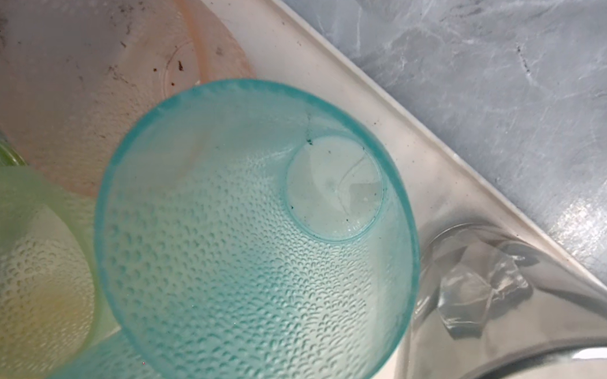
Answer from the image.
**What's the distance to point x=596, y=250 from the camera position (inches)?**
Roughly 7.0 in.

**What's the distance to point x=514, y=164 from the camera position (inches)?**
Close to 7.2 in.

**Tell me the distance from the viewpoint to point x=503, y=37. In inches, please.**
Close to 7.0 in.

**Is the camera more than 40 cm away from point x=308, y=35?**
No

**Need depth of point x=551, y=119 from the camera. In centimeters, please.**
Point x=551, y=119 sits about 17.6 cm away.

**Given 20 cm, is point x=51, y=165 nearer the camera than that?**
Yes

